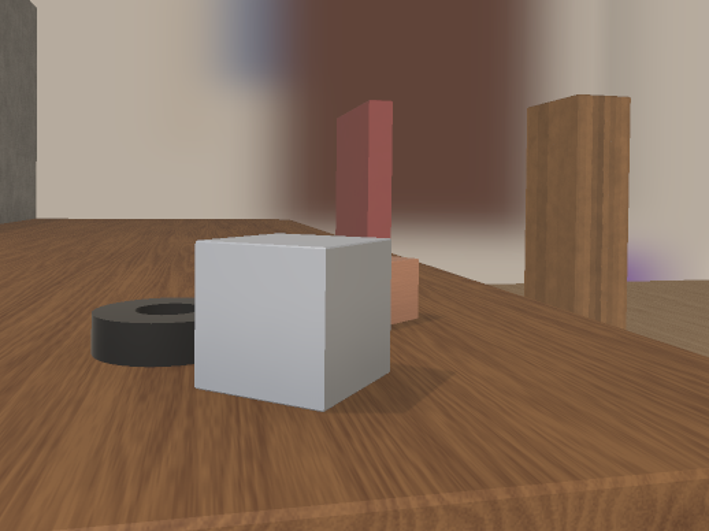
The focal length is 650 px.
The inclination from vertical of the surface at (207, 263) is 0°.
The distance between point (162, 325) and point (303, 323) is 84 millimeters.
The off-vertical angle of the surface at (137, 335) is 0°.
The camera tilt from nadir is 84°.
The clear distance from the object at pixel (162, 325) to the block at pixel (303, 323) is 19 millimeters.
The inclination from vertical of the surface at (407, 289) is 0°.
